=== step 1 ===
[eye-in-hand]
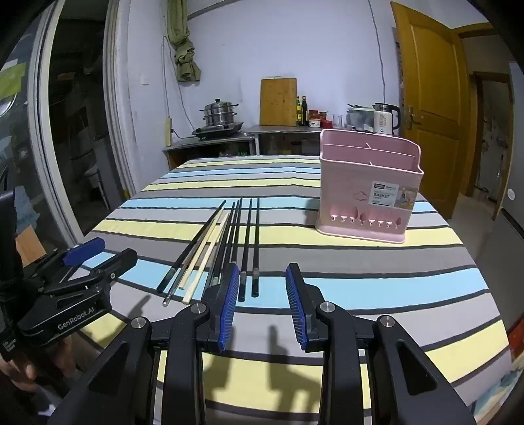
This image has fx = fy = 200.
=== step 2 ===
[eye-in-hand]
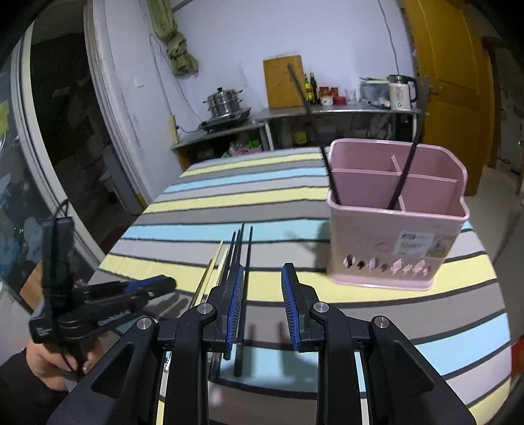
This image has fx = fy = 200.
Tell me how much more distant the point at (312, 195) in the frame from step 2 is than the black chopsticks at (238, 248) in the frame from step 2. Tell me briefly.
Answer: About 68 mm.
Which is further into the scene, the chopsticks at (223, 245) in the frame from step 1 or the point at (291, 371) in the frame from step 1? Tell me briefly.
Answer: The chopsticks at (223, 245) in the frame from step 1, it's more distant.
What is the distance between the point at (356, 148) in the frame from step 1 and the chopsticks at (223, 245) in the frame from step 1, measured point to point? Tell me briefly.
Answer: roughly 231 mm
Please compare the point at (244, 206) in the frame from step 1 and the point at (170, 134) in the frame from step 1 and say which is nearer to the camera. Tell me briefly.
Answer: The point at (244, 206) in the frame from step 1 is closest.
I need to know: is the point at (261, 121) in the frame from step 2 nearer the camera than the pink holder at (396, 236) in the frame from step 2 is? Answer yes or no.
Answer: No.
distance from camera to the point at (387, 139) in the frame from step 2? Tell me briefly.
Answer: Looks like 1250 mm.
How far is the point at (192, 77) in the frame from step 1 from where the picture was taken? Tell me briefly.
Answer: The point at (192, 77) in the frame from step 1 sits about 1410 mm away.
